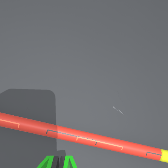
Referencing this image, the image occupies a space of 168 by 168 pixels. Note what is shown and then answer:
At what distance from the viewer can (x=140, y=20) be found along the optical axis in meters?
0.159

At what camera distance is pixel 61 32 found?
14.5cm

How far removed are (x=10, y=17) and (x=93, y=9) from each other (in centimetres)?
6.0

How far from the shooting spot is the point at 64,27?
0.480 ft

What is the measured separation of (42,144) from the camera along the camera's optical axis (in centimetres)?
12.4

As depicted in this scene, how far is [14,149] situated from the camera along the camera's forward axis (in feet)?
0.395

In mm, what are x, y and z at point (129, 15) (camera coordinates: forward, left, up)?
(159, -36, 53)

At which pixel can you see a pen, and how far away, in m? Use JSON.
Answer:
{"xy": [72, 135], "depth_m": 0.121}

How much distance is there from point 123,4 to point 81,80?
72 millimetres

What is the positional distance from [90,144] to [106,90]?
0.124 feet

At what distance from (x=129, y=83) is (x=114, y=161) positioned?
53 millimetres

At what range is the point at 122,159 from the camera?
13.0cm

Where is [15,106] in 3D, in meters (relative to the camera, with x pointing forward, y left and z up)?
(0.127, 0.042, -0.013)

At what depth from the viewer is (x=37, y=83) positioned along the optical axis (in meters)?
0.133

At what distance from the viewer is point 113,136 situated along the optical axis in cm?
13.2
